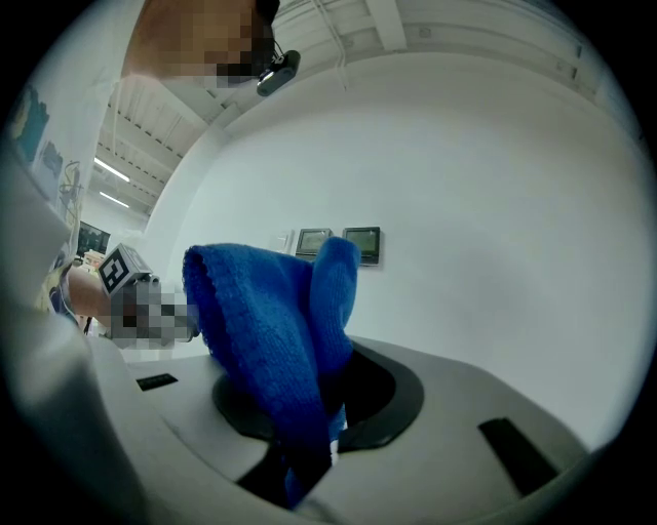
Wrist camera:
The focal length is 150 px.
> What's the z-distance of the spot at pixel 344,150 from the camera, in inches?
I'd estimate 18.2 in.
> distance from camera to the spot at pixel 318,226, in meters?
I'd say 0.410 m.
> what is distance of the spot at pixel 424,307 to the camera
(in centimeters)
About 23.5 cm.
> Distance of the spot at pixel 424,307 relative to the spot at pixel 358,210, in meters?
The distance is about 0.258 m.
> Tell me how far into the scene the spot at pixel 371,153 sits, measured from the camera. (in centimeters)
That's 41.2 cm.
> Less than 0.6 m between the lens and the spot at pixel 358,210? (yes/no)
Yes
